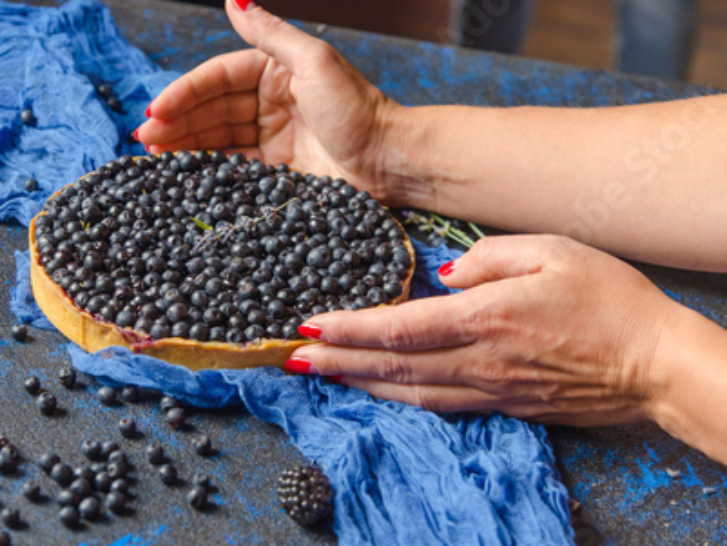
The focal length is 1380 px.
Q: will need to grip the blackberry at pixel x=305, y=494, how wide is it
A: 1.1 inches
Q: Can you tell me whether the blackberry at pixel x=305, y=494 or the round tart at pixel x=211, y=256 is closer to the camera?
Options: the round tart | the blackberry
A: the blackberry
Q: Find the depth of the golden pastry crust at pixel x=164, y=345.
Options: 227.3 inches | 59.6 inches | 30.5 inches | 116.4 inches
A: 30.5 inches
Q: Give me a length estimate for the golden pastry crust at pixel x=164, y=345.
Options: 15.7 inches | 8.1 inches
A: 8.1 inches
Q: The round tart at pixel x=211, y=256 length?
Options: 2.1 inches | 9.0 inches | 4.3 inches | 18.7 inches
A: 9.0 inches
